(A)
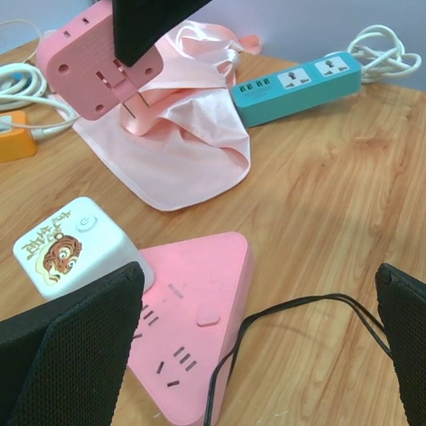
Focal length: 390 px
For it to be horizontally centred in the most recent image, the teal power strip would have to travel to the left.
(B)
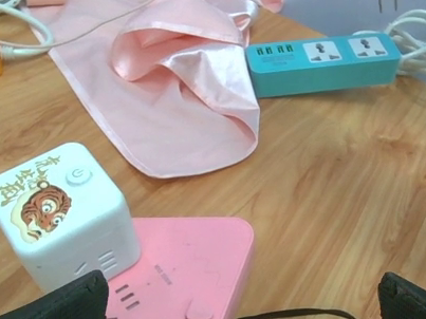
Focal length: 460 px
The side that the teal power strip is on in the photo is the right.
